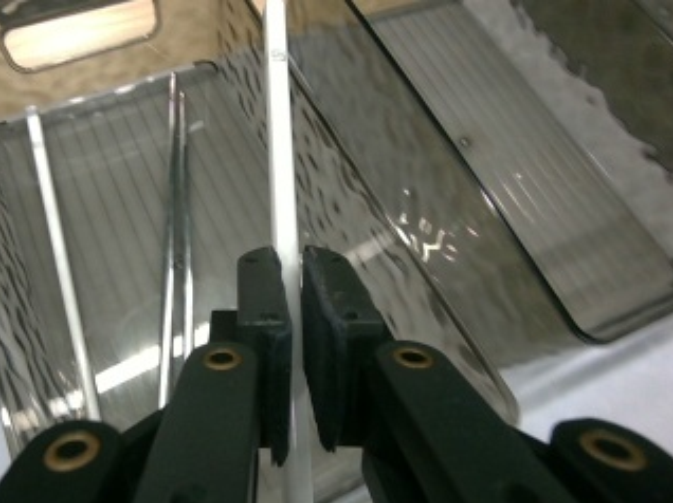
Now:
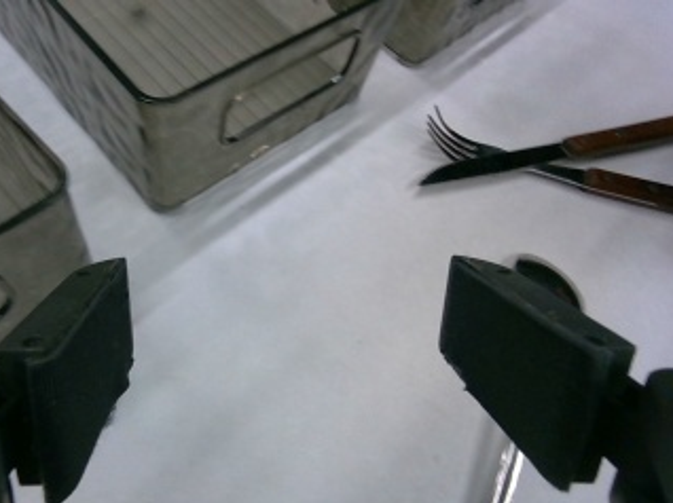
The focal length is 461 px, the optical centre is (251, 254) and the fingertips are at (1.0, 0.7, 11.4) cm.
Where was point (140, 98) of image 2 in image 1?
[577, 334]
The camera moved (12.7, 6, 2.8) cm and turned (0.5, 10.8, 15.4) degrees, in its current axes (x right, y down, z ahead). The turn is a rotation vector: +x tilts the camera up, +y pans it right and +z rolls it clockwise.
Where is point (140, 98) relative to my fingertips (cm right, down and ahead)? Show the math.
Match in image 1: (577, 334)
Lens distortion: small
Without the rotation = (577, 334) rotated by (-0.5, -10.8, -15.4) degrees = (470, 260)
Parallax in x = 470 − 140 = 330 px
Pixels from centre = 470 − 251 = 219 px
Depth = (focal length × move right − pixels from centre × move ahead) ÷ parallax = (461 × 12.7 − 219 × 2.8) ÷ 330 = (5854.7 − 613.2) ÷ 330 = 5241.5 ÷ 330 = 15.9 cm
Right of the camera = (x − centre x) × depth ÷ focal length = (140 − 251) × 15.9 ÷ 461 = -3.8 cm
Down from the camera = (y − centre y) × depth ÷ focal length = (98 − 254) × 15.9 ÷ 461 = -5.4 cm
Offset = (right, down, depth) − fingertips = (-3.8, -5.4, 15.9) − (1.0, 0.7, 11.4) = (-4.8, -6.1, 4.5) cm
Would closing now pinch that exact spot? no
